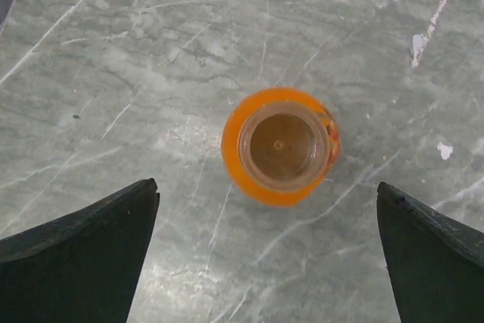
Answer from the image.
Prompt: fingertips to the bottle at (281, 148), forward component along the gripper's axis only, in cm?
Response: roughly 2.7 cm

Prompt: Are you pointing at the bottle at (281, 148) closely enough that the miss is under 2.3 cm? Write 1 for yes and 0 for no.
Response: 1

